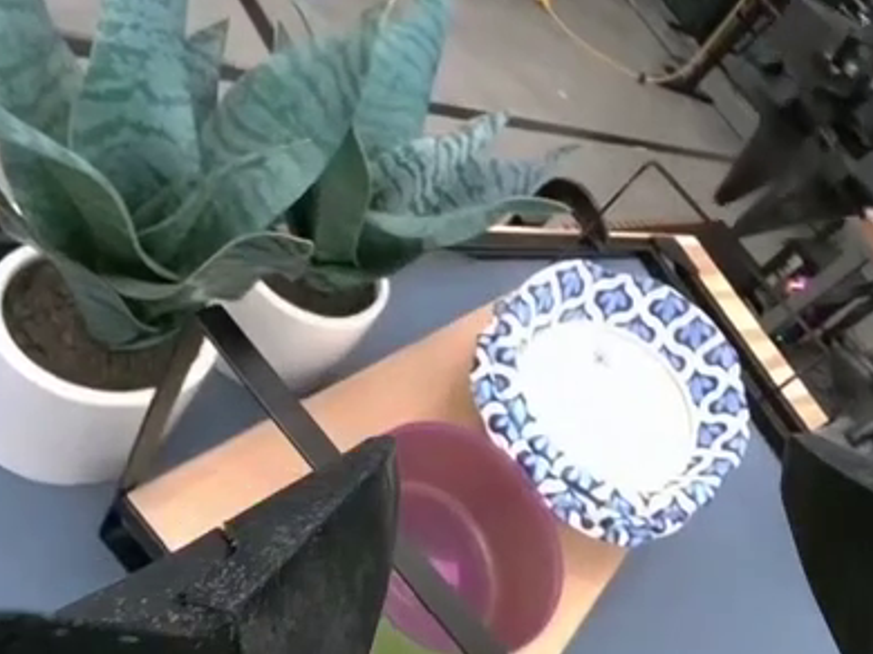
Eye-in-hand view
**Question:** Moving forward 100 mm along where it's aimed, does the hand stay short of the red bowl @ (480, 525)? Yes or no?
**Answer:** yes

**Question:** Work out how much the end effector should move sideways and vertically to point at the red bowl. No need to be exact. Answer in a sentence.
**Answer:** Move the gripper 37 mm to the left and 167 mm down.

